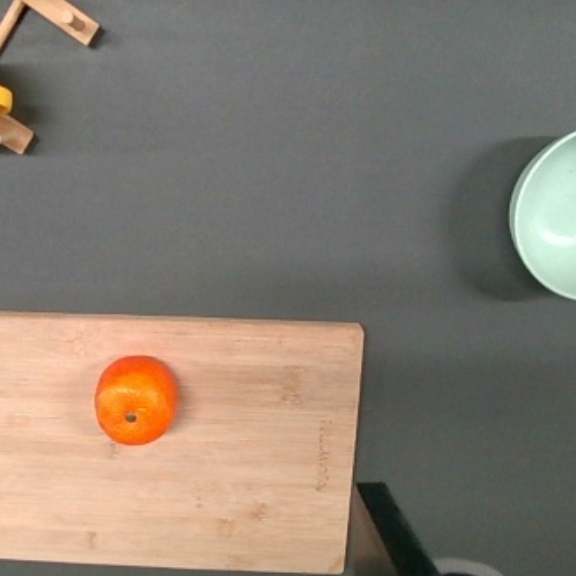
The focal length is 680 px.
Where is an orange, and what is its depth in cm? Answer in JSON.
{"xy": [135, 395], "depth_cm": 53.0}
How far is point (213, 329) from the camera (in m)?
0.570
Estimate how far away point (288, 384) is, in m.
0.578
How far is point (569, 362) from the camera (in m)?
0.578
